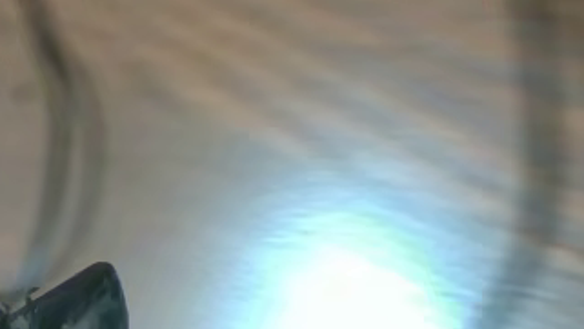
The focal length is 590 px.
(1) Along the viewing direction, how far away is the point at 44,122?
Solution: Approximately 27.8 centimetres.
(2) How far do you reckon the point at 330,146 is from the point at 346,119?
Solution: Approximately 1.2 centimetres.
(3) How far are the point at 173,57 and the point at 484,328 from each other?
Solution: Approximately 15.8 centimetres.
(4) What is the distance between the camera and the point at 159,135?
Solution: Approximately 25.3 centimetres.
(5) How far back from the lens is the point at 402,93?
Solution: Approximately 20.6 centimetres.
